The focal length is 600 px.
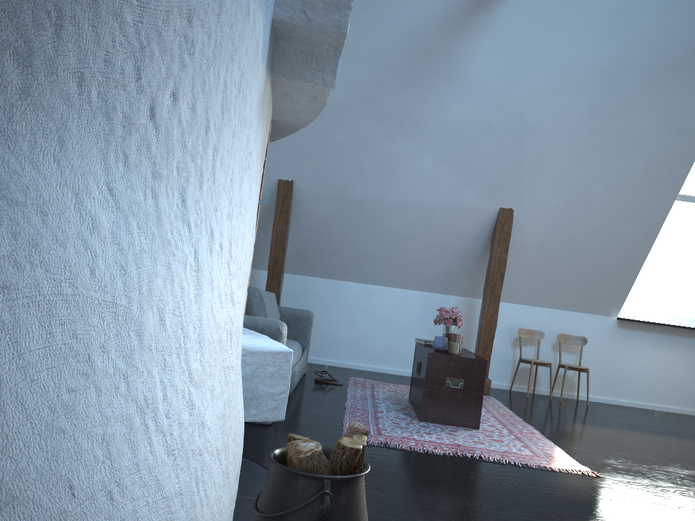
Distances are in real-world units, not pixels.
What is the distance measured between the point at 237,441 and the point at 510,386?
5.80 metres

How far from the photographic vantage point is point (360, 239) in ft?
20.9

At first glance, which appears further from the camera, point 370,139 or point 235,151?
point 370,139

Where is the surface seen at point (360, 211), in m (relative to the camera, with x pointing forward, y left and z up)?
(6.16, -0.14, 0.50)

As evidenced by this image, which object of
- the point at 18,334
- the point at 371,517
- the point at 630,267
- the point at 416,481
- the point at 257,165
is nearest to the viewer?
the point at 18,334

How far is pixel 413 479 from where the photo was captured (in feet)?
9.32

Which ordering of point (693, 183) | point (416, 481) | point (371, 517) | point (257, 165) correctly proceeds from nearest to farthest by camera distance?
point (257, 165) → point (371, 517) → point (416, 481) → point (693, 183)

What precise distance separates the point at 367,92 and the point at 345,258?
189 cm

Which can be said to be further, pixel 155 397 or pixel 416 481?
pixel 416 481

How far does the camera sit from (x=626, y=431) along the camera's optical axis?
16.3 ft

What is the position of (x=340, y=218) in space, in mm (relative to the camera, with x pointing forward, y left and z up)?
(6239, 74, 433)

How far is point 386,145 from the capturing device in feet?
18.6

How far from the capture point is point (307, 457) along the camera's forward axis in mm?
1767

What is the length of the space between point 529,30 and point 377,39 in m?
1.25

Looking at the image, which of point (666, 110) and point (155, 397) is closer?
point (155, 397)

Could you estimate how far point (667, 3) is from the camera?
15.4 feet

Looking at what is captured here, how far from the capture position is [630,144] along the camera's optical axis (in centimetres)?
544

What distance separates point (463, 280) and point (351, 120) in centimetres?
219

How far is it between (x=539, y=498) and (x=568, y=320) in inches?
165

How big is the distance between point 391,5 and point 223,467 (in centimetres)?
459

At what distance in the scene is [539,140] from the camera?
550 cm

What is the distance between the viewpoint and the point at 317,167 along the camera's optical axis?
5899 millimetres

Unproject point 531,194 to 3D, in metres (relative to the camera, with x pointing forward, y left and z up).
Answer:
(5.84, -1.78, 0.64)
